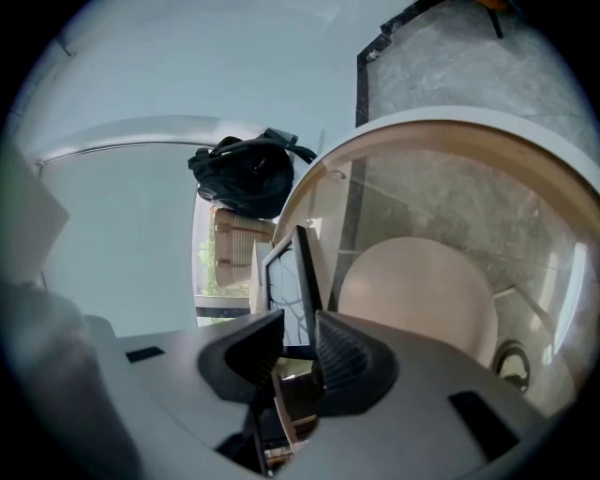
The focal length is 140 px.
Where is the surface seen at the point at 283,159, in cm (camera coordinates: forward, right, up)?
(45.5, -5.9, 28.2)

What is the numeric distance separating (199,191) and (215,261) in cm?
26.6

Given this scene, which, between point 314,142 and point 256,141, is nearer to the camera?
point 256,141

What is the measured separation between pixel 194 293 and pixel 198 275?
0.367 feet

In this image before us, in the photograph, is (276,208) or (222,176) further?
(276,208)

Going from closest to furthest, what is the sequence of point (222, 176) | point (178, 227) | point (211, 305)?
point (222, 176), point (178, 227), point (211, 305)

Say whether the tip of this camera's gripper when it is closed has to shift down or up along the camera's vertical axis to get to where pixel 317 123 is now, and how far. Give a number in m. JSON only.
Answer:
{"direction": "up", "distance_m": 0.558}

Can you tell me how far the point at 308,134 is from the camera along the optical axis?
0.499 m

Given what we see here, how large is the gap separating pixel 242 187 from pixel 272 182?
0.109 metres

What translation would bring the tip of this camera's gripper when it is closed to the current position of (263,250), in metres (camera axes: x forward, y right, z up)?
(0.236, -0.084, 0.026)

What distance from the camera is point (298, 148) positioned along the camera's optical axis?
0.426 meters

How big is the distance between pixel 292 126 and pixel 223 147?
291mm

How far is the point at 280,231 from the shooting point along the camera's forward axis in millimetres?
327

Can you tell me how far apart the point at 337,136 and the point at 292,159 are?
0.887 ft

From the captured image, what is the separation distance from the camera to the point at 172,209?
0.512 metres

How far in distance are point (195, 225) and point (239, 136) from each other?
1.473 feet

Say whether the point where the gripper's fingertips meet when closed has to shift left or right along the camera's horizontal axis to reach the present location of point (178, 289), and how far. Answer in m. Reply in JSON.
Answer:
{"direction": "left", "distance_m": 0.594}

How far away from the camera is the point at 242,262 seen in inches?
20.58

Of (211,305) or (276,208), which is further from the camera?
(211,305)

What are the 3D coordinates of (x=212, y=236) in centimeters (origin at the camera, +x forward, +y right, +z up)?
(51.0, -35.1, 1.3)

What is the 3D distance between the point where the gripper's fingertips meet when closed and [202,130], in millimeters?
697

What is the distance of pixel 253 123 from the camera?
418 millimetres

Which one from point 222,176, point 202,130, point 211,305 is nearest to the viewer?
point 222,176

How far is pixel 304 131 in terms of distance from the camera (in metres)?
0.490

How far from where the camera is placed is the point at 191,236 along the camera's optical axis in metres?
0.561

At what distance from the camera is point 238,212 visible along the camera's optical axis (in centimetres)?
47.6

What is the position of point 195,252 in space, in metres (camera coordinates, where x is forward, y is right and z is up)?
(0.614, -0.527, -0.063)
